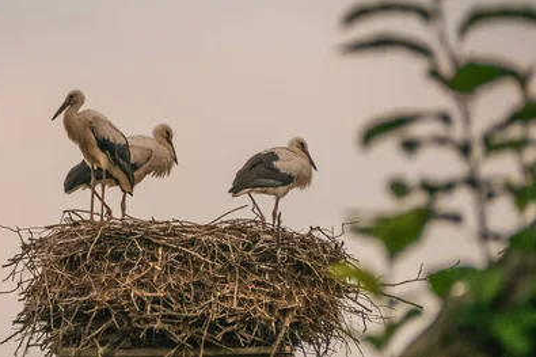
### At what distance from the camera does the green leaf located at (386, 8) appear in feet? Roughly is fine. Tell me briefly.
About 5 feet from the camera.

